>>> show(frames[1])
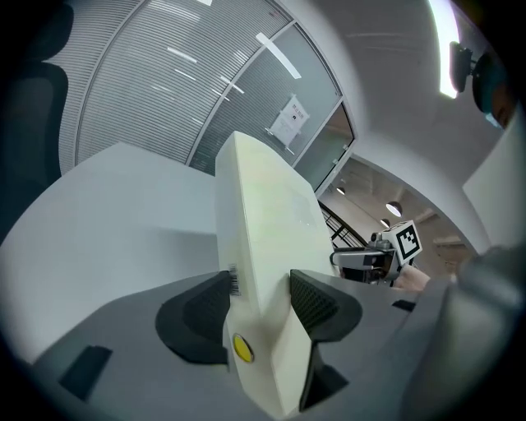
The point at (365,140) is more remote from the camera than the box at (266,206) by 164 centimetres.
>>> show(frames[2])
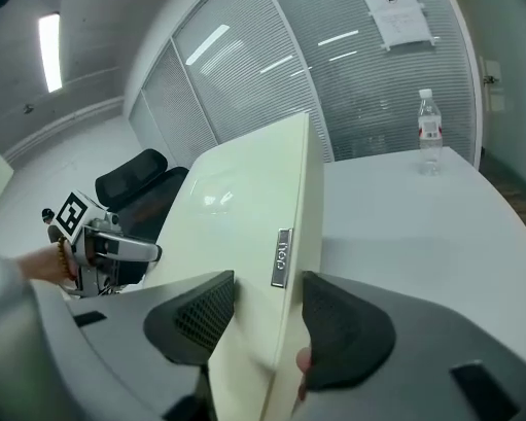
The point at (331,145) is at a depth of 102 centimetres.
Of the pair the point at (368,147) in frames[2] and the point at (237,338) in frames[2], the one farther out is the point at (368,147) in frames[2].
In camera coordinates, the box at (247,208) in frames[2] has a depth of 12 centimetres.
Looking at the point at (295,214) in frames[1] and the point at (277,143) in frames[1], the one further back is the point at (277,143) in frames[1].
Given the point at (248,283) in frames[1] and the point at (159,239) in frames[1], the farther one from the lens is the point at (159,239) in frames[1].
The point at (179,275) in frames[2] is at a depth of 14 centimetres.
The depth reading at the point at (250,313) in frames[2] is 9 centimetres.
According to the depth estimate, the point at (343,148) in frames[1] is 185 centimetres from the camera.
